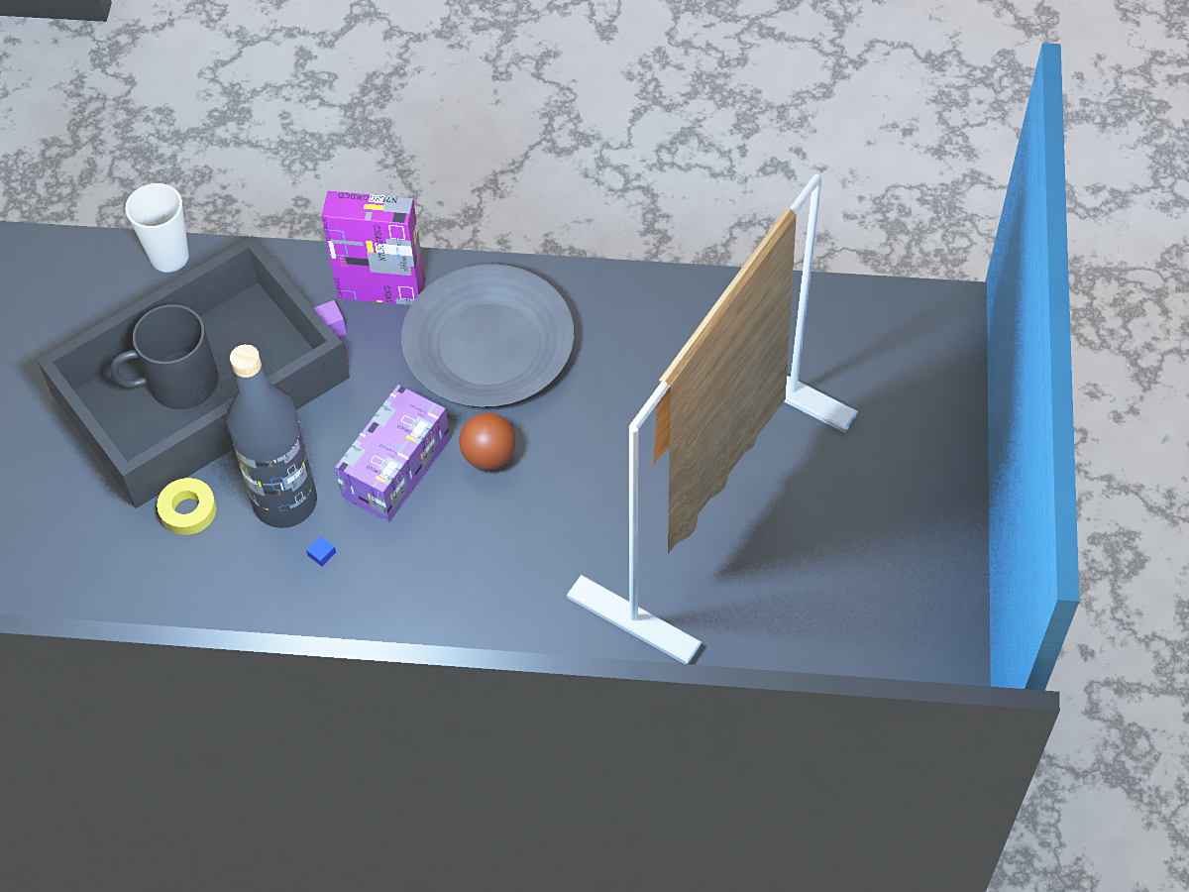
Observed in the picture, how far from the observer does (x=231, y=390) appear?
8.426ft

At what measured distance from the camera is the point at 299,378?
2511mm

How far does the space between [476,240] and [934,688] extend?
1.901 m

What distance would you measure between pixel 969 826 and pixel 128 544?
1003mm

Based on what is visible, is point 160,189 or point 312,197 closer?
point 160,189

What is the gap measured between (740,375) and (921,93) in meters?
1.797

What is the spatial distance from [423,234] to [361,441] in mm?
1354

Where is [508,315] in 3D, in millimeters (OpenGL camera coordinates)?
(-105, 160, -2618)

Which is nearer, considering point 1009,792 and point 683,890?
point 1009,792

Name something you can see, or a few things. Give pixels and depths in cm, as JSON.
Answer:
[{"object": "mug", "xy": [171, 358], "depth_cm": 259.0}, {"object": "cup", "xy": [160, 225], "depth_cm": 257.4}]

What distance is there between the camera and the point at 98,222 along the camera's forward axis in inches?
148.67

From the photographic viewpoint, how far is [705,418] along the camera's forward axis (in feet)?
7.290

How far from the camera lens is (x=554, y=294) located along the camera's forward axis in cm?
261.0

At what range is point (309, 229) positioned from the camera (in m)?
3.760

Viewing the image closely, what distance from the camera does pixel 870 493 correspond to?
2.483 meters

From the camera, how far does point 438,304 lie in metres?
2.617

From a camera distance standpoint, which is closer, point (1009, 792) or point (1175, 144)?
point (1009, 792)

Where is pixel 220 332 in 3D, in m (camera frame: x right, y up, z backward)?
(-0.460, 0.139, -2.613)
